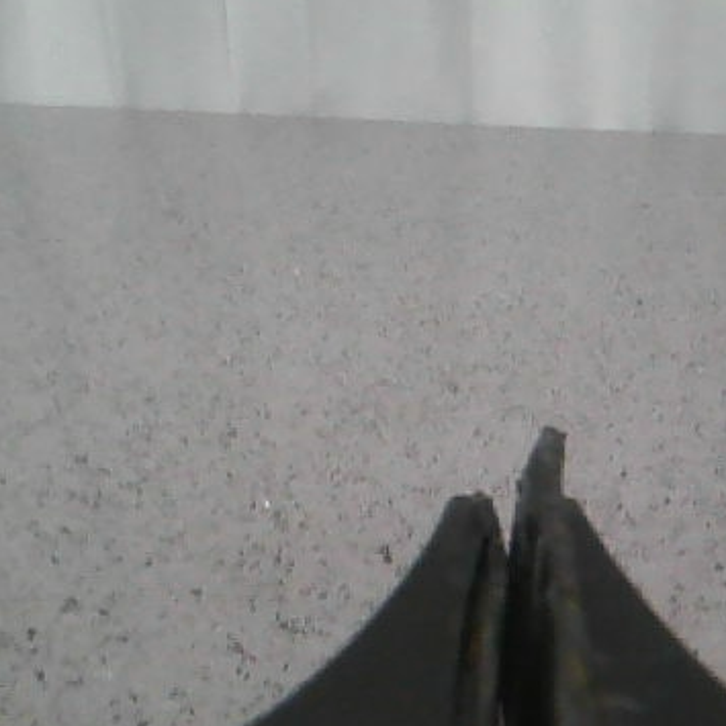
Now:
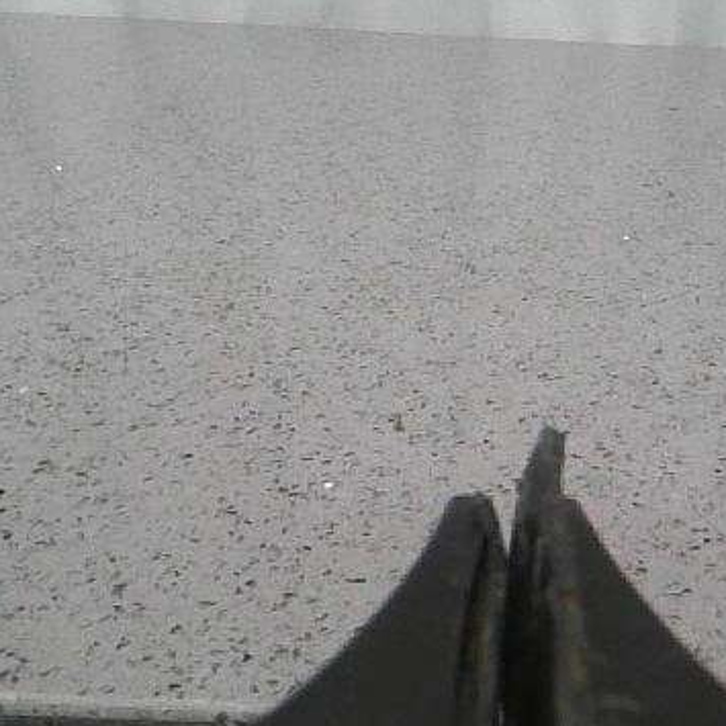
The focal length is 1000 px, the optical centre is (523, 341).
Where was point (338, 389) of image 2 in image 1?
[331, 516]
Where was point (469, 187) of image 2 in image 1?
[452, 294]
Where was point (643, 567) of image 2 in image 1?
hidden
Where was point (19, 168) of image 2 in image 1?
[32, 281]
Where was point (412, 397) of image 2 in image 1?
[398, 524]
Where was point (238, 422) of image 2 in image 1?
[241, 553]
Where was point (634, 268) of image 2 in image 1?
[604, 382]
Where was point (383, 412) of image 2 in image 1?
[372, 540]
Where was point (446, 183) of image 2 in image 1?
[431, 289]
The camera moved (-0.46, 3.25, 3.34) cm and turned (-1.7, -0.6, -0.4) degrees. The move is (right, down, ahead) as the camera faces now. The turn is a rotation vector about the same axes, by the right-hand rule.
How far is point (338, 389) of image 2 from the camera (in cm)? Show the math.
In image 1: (331, 516)
Lens distortion: small
With the camera's turn undone = (331, 516) rotated by (1.7, 0.6, 0.4) degrees = (342, 484)
Disparity in y = 484 − 389 = 95 px
Pixels from centre = 484 − 341 = 143 px
Depth = (focal length × move down − pixels from centre × move ahead) / disparity = (1000 × 3.25 − 143 × 3.34) / 95 = (3250 − 477.62) / 95 = 2772.38 / 95 = 29.2 cm
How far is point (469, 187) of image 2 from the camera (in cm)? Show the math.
In image 1: (452, 294)
Lens distortion: small
With the camera's turn undone = (452, 294) rotated by (1.7, 0.6, 0.4) degrees = (463, 264)
Disparity in y = 264 − 187 = 77 px
Pixels from centre = 264 − 341 = -77 px
Depth = (focal length × move down − pixels from centre × move ahead) / disparity = (1000 × 3.25 − (-77) × 3.34) / 77 = (3250 − (-257.18)) / 77 = 3507.18 / 77 = 45.5 cm
